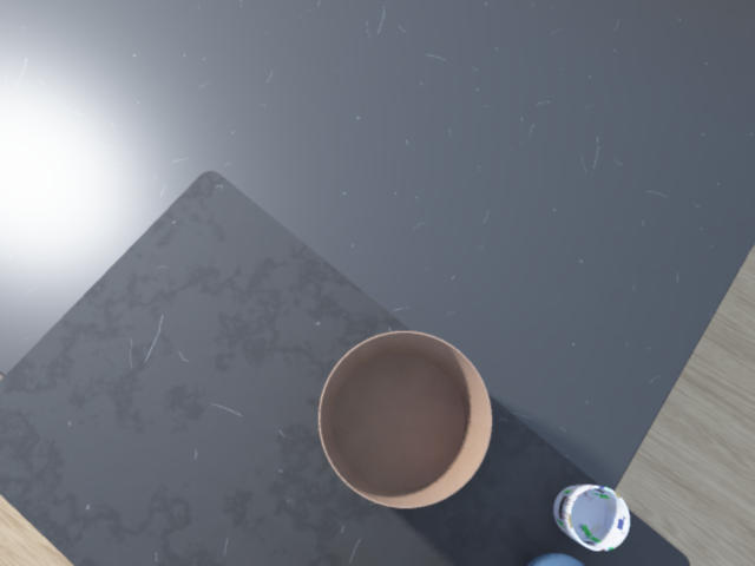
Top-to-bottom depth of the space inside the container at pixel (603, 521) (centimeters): 4.3
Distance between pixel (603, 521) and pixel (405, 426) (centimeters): 18.9
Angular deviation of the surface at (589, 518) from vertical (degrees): 90
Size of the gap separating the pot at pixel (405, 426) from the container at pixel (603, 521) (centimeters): 8.8
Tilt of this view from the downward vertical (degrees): 14
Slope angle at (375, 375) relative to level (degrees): 0
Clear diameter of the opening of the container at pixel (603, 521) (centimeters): 4.6
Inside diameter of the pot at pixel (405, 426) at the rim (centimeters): 13.0
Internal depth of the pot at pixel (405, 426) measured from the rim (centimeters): 9.2
